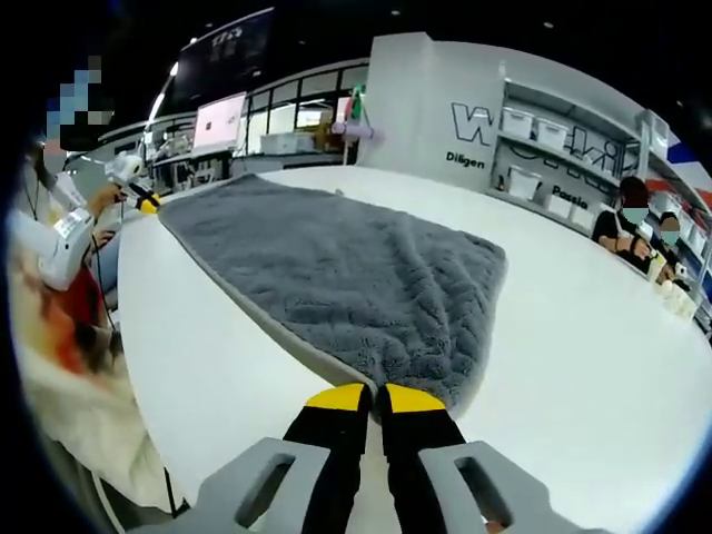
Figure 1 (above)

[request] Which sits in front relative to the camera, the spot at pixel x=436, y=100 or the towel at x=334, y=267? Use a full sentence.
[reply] Between the spot at pixel x=436, y=100 and the towel at x=334, y=267, the one more in the foreground is the towel at x=334, y=267.
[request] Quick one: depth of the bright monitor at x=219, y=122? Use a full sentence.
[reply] The bright monitor at x=219, y=122 appears at a camera distance of 27.9 in.
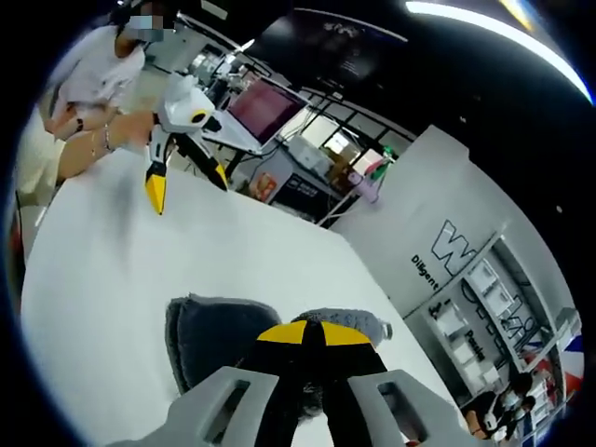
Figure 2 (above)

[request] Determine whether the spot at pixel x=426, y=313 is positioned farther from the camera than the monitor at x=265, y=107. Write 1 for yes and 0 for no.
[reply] 1
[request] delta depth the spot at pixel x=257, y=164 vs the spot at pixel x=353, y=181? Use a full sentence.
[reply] Compared with the spot at pixel x=353, y=181, the spot at pixel x=257, y=164 is farther from the lens by 15.7 in.
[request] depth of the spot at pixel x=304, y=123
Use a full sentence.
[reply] From the viewpoint of this photo, the spot at pixel x=304, y=123 is 194.0 in away.
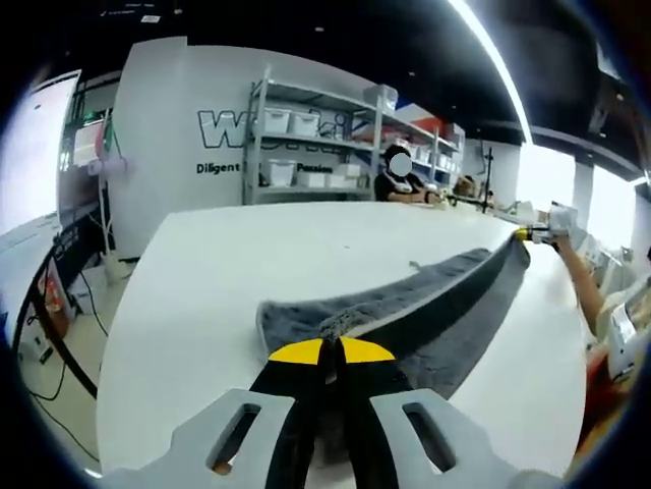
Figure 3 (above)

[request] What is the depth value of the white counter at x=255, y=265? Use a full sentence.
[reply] Along the camera's viewing axis, the white counter at x=255, y=265 is 15.4 in out.
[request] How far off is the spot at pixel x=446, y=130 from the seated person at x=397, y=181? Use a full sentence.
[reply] Between the seated person at x=397, y=181 and the spot at pixel x=446, y=130, the distance is 169.4 in.
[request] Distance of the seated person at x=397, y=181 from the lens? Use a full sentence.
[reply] The camera is separated from the seated person at x=397, y=181 by 68.7 in.
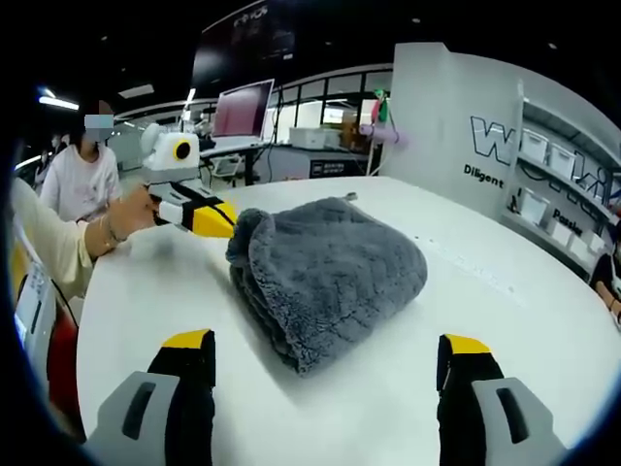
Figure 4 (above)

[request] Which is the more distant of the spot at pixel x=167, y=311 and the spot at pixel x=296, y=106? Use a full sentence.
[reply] Between the spot at pixel x=167, y=311 and the spot at pixel x=296, y=106, the one lying at greater depth is the spot at pixel x=296, y=106.
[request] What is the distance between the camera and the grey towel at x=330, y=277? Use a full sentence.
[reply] The estimated depth of the grey towel at x=330, y=277 from the camera is 6.0 in.
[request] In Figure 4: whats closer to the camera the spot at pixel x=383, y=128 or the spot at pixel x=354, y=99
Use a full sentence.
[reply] When the spot at pixel x=383, y=128 and the spot at pixel x=354, y=99 are compared by distance to the camera, the closer is the spot at pixel x=383, y=128.
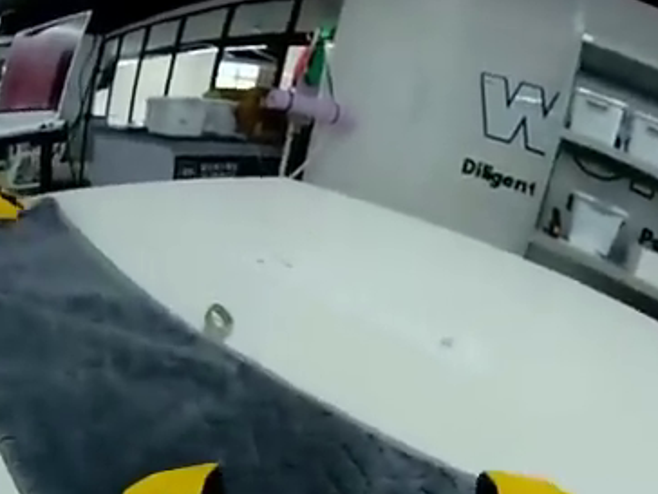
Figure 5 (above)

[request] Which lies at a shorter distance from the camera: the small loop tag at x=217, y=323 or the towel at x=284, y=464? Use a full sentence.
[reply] Comparing the small loop tag at x=217, y=323 with the towel at x=284, y=464, the nearer to the camera is the towel.
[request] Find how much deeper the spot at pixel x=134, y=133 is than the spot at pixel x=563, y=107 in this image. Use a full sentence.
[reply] Along the viewing axis, the spot at pixel x=134, y=133 lies beyond the spot at pixel x=563, y=107 by 32.0 in.
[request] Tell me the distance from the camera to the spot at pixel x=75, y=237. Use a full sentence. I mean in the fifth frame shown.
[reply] Along the camera's viewing axis, the spot at pixel x=75, y=237 is 15.0 in out.
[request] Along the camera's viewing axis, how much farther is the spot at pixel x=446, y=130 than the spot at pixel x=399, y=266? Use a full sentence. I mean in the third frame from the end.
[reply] The spot at pixel x=446, y=130 is more remote from the camera than the spot at pixel x=399, y=266 by 156.3 in.
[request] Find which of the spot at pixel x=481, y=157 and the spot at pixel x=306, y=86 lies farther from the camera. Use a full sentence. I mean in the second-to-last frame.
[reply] In terms of distance to the camera, between the spot at pixel x=481, y=157 and the spot at pixel x=306, y=86 the larger belongs to the spot at pixel x=306, y=86.
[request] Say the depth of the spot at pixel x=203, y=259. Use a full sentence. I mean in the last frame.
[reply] The distance from the camera to the spot at pixel x=203, y=259 is 16.5 in.
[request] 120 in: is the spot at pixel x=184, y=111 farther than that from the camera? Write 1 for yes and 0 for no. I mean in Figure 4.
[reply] 1
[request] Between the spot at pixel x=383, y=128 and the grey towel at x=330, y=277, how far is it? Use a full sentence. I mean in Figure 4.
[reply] The grey towel at x=330, y=277 and the spot at pixel x=383, y=128 are 93.3 in apart.
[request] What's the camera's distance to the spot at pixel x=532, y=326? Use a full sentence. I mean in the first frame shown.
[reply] The picture puts the spot at pixel x=532, y=326 at a depth of 6.8 in.
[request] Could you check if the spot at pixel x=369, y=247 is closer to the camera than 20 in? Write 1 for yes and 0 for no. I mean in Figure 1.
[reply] 1
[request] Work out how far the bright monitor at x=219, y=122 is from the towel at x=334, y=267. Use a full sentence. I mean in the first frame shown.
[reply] The real-world distance between the bright monitor at x=219, y=122 and the towel at x=334, y=267 is approximately 40.9 in.
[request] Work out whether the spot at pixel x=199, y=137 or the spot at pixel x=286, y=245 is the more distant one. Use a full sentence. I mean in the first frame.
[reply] Of the spot at pixel x=199, y=137 and the spot at pixel x=286, y=245, the more remote from the camera is the spot at pixel x=199, y=137.
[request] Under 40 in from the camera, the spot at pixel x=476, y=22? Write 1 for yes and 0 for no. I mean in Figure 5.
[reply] 0
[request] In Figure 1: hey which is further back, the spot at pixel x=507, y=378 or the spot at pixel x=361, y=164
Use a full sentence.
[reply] Depth comparison of the spot at pixel x=507, y=378 and the spot at pixel x=361, y=164: the farther is the spot at pixel x=361, y=164.
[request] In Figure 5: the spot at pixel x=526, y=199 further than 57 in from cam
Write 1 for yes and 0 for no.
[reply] 1
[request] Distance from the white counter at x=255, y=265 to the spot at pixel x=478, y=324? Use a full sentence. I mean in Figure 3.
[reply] Between the spot at pixel x=478, y=324 and the white counter at x=255, y=265, the distance is 15.2 in.
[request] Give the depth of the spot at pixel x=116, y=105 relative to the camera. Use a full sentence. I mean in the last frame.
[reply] Relative to the camera, the spot at pixel x=116, y=105 sits at a depth of 224.1 in.
